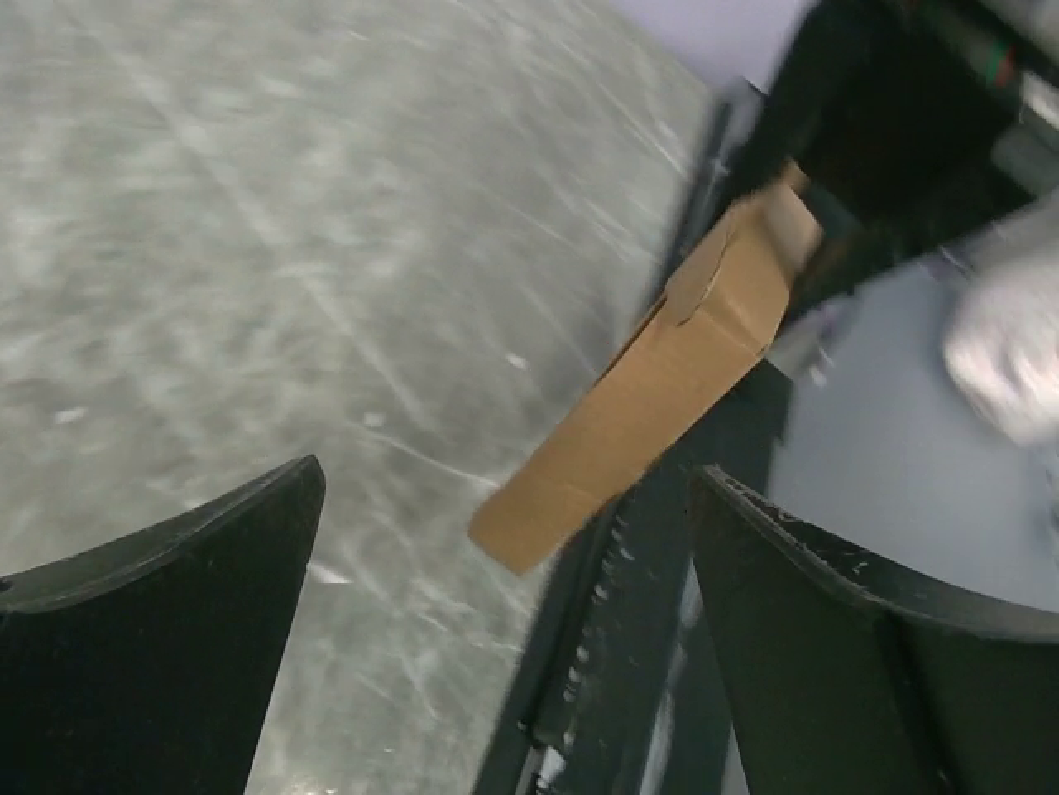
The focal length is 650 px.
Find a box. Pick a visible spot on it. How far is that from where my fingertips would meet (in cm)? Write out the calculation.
Where the fingertips would meet: at (501, 478), depth ≈ 14.9 cm
Box: at (712, 327), depth ≈ 17.9 cm
Forward = object depth − fingertip depth = 17.9 − 14.9 = 3.0 cm
Right of the fingertips ≈ 5.7 cm
Down from the fingertips ≈ -3.8 cm
Total distance = √(forward² + right² + down²) = √(3.0² + 5.7² + (-3.8)²) = 7.5 cm
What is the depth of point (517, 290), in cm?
44.8
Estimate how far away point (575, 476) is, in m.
0.218
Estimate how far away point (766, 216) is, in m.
0.237
